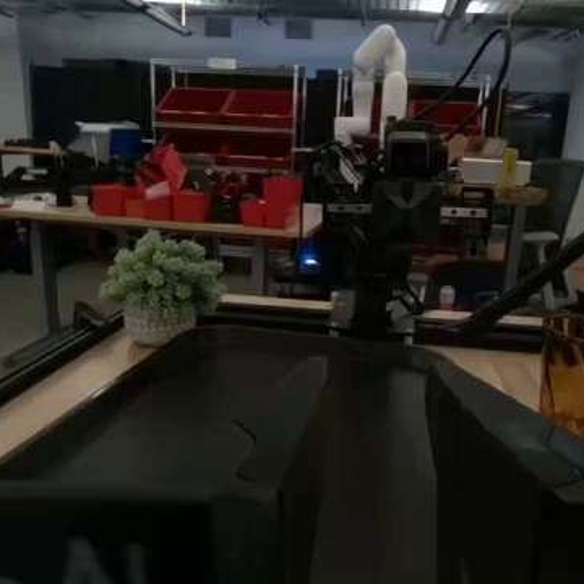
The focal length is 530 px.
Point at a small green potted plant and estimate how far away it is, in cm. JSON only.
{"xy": [163, 278], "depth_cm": 68.0}
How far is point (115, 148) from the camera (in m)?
3.825
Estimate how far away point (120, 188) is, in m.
2.552
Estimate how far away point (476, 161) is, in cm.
233.4
